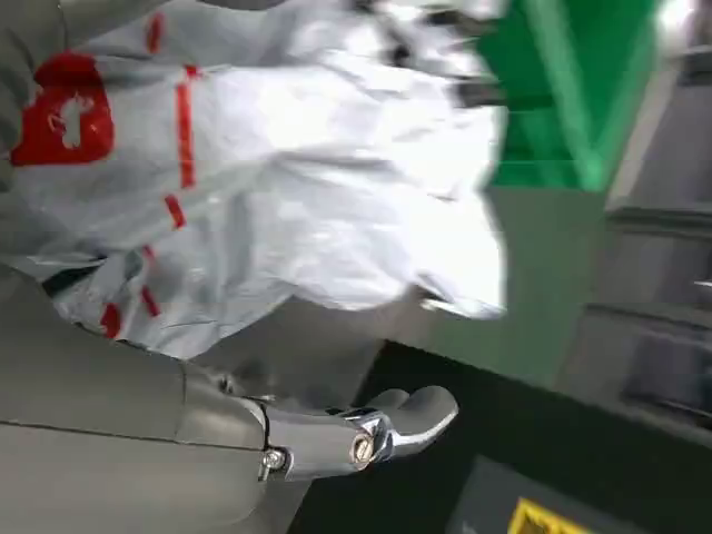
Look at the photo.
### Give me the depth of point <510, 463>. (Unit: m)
0.231

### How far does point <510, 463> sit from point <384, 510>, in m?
0.070

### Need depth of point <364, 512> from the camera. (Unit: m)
0.256

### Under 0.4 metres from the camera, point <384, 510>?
yes

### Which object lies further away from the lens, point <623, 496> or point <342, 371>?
point <342, 371>

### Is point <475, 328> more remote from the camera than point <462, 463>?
yes

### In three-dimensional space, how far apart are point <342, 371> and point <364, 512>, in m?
0.076

